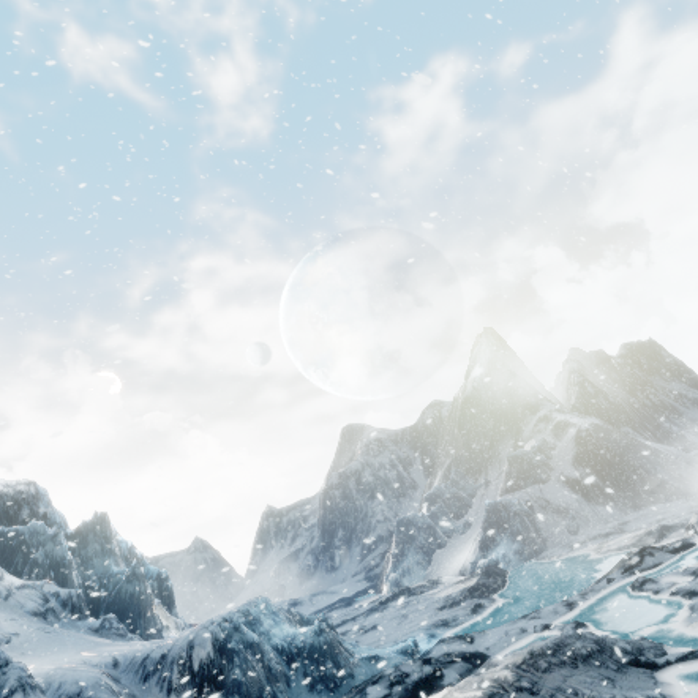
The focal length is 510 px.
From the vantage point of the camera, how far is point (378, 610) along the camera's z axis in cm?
4370

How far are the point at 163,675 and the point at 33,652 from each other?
26.4ft

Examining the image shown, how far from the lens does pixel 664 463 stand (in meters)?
51.6

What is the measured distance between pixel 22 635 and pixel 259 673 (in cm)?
1312

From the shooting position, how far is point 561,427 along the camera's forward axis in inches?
2437

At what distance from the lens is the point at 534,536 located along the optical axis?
46.7 meters

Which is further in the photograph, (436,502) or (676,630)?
(436,502)

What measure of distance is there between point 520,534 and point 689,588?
2913 cm

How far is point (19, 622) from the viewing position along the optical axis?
28.6 meters

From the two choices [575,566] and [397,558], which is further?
[397,558]

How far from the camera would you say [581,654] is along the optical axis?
564 inches

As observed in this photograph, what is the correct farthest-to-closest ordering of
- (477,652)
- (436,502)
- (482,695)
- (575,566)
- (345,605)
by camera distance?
(436,502), (345,605), (575,566), (477,652), (482,695)

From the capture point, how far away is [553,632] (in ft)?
68.8

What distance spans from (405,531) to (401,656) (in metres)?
37.7

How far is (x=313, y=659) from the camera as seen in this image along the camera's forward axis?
2354 cm

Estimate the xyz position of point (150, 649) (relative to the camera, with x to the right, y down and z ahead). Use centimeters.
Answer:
(-874, 1379, 2411)

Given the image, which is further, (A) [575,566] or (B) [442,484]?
(B) [442,484]

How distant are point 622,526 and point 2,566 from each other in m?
46.3

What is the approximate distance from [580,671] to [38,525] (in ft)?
121

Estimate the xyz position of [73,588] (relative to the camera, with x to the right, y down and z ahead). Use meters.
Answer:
(-17.53, 15.77, 35.29)

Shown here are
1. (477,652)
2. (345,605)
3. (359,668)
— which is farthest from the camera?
(345,605)

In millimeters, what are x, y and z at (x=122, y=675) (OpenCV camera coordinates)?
(-9558, 14252, 23142)

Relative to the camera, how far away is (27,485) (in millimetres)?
40795
